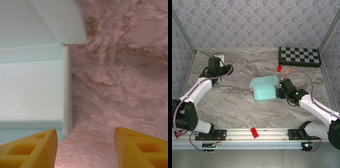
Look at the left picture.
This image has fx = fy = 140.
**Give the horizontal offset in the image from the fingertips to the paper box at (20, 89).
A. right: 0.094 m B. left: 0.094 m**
B

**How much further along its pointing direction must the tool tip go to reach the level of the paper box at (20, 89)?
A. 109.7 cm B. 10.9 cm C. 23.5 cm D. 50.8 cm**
B

